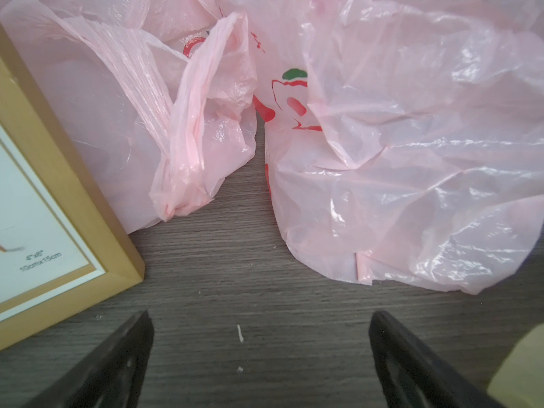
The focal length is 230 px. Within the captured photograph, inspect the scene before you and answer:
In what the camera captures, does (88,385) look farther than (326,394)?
No

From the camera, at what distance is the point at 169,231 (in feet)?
0.637

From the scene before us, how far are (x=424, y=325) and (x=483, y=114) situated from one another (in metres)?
0.119

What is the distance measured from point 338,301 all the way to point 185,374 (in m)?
0.106

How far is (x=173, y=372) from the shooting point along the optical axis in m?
0.135

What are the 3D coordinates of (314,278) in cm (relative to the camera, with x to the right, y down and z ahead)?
(3.0, 5.1, 17.3)

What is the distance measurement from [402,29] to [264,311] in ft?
0.538

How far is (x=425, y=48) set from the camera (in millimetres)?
106

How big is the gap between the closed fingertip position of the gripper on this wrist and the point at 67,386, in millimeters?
61

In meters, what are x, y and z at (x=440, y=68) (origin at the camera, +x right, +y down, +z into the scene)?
(0.076, -0.058, 0.109)

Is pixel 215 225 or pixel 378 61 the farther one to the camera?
pixel 215 225

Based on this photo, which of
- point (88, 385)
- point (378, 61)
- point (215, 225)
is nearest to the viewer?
point (88, 385)

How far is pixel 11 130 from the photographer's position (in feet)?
0.318

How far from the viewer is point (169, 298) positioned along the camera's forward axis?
0.161 meters

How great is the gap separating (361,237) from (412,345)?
7.2cm

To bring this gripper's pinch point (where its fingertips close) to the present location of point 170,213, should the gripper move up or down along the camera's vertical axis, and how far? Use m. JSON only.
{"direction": "up", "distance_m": 0.044}

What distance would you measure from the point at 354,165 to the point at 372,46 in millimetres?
57

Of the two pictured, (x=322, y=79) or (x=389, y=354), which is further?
(x=322, y=79)

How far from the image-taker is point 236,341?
14.6cm

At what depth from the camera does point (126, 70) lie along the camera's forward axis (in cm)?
11.6

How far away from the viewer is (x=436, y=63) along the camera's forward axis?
108mm

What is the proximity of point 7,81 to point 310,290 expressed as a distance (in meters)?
0.195

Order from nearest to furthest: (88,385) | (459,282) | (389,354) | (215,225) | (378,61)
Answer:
(88,385)
(389,354)
(378,61)
(459,282)
(215,225)

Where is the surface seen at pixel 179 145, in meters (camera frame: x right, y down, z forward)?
(-0.043, -0.025, 0.101)

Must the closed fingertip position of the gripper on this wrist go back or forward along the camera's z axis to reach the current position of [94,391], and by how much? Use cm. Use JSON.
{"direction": "back", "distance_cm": 3.4}

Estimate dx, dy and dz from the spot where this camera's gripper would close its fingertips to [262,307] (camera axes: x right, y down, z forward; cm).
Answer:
(0.0, 1.9, 6.3)

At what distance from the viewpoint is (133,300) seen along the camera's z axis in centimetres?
15.9
